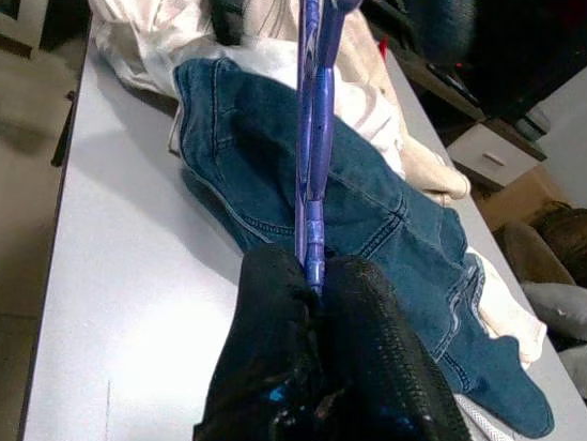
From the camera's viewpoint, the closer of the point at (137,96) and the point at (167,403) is the point at (167,403).
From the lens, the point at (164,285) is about twenty-nine centimetres away.
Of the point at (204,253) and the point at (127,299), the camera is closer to the point at (127,299).
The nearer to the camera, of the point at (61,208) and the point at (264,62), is the point at (61,208).
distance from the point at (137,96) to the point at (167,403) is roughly twenty-eight centimetres
